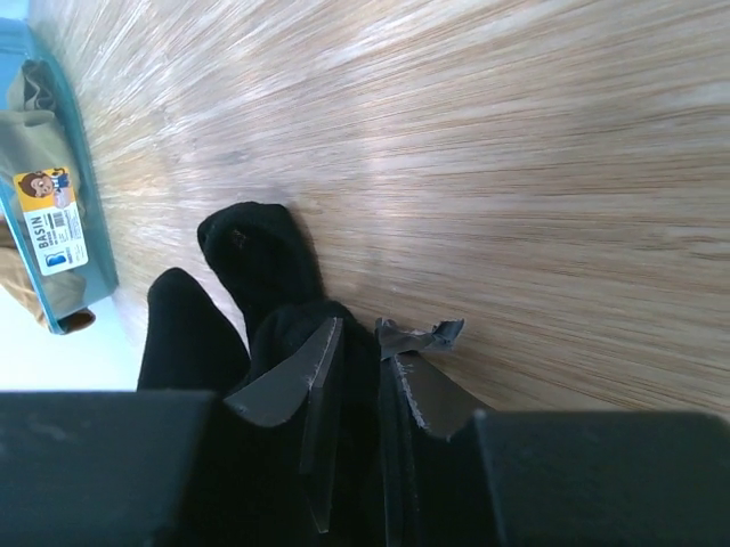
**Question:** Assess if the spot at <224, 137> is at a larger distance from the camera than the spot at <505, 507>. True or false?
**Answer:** true

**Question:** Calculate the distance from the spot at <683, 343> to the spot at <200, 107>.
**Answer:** 21.4 centimetres

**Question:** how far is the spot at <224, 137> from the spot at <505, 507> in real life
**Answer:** 20.4 centimetres

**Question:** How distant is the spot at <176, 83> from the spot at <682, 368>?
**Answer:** 24.4 centimetres

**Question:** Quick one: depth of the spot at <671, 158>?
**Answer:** 7.4 centimetres

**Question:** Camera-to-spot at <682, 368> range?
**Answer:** 8.3 centimetres

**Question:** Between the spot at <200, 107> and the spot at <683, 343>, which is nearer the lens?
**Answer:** the spot at <683, 343>

